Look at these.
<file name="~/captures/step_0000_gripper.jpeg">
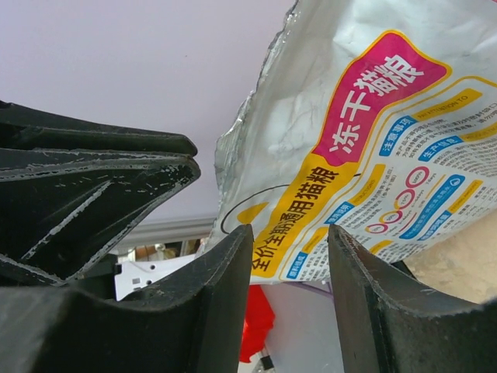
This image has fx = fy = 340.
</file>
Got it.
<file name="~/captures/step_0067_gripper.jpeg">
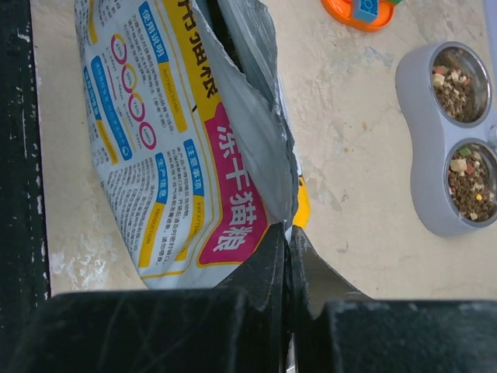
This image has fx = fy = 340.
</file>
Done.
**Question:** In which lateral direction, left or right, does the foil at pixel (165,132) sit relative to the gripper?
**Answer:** Left.

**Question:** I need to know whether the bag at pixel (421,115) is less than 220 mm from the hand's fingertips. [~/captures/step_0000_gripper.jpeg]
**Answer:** Yes.

